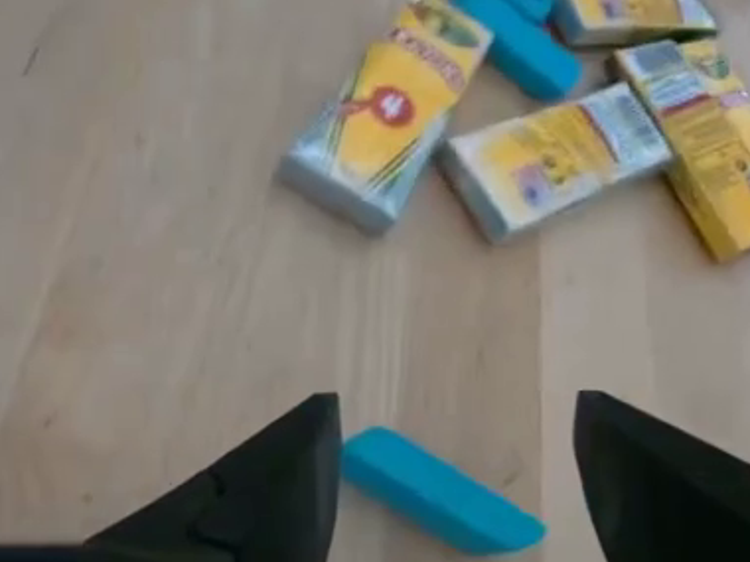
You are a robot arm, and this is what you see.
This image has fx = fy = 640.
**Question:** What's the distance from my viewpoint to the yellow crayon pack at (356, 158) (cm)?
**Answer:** 19.4 cm

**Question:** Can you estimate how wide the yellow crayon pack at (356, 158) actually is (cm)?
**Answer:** 3.5 cm

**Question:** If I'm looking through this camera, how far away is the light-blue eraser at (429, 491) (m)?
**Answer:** 0.159 m

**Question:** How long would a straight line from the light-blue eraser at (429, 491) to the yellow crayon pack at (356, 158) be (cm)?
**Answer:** 9.9 cm

